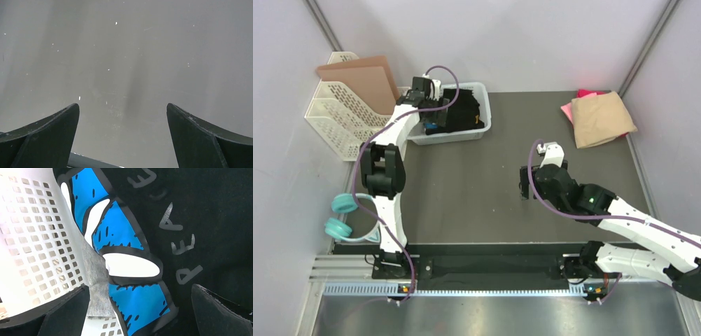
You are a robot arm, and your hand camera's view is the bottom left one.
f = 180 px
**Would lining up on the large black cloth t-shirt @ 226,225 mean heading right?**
yes

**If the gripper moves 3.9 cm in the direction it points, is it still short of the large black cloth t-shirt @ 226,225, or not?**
yes

